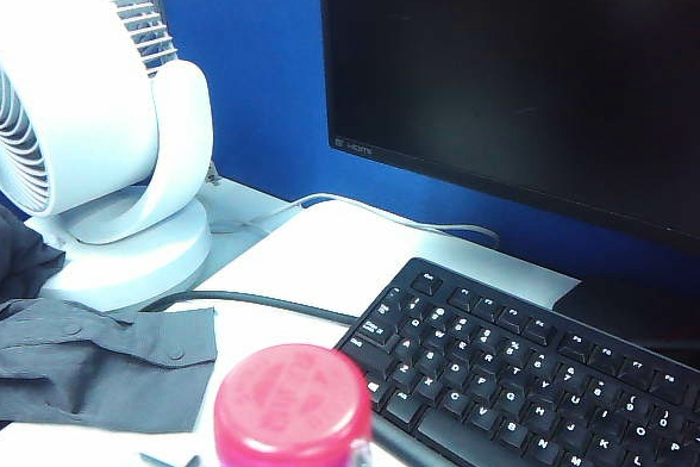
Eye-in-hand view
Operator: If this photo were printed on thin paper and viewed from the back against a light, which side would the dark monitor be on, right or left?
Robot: left
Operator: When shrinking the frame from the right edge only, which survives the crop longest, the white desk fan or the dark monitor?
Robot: the white desk fan
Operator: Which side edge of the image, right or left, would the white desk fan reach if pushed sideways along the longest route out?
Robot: right
